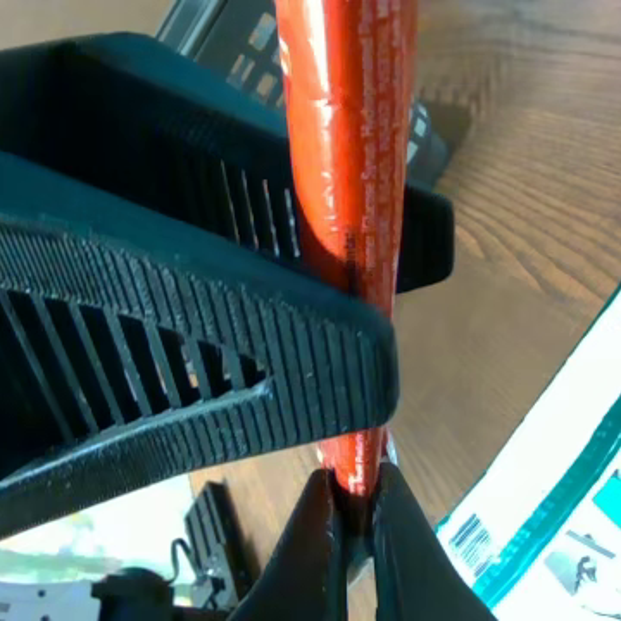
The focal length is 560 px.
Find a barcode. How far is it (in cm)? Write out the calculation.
Location: (473, 545)
Opposite edges: (459, 528), (491, 563)
Apparent size = √((491 − 459)² + (563 − 528)²) = 47 px
True size ≈ 3.1 cm
Depth = focal length × true size / apparent size = 560 × 3.1 / 47 = 36.9 cm
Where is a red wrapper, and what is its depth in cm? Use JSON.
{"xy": [345, 37], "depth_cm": 5.1}
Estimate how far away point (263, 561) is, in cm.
56.0
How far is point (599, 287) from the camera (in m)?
0.39
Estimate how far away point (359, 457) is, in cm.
8.0
